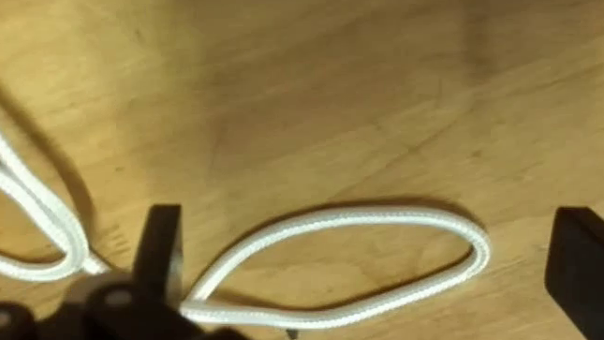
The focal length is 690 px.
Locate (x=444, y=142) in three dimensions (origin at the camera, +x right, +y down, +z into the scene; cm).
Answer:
(4.8, -0.9, 23.8)

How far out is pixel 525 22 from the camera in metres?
0.22

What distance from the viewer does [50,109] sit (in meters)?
0.21

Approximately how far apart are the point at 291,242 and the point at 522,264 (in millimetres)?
88

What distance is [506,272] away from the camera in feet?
0.88

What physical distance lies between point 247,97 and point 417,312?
4.41 inches

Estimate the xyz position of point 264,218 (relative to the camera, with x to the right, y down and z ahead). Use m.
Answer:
(-0.014, 0.017, 0.243)

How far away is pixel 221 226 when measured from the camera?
0.24 meters

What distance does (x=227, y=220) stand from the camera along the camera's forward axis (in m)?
0.24

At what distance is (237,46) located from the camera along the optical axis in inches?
8.35

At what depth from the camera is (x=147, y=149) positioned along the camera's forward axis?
225mm

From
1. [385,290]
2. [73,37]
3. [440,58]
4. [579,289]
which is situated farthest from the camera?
[385,290]

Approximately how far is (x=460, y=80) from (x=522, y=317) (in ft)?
0.35

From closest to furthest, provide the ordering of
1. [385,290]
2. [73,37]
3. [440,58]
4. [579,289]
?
[579,289]
[73,37]
[440,58]
[385,290]

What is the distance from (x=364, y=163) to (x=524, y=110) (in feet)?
0.18

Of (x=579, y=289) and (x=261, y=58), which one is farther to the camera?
(x=261, y=58)

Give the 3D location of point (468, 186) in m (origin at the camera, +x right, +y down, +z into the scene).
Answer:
(0.058, 0.006, 0.248)

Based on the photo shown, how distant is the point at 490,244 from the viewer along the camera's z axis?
0.858 ft

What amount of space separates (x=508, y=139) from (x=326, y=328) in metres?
0.10

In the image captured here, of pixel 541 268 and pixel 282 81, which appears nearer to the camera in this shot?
pixel 282 81

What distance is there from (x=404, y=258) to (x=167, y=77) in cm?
11.1

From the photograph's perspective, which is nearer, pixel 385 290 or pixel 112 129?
pixel 112 129

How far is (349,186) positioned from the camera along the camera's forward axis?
9.53 inches
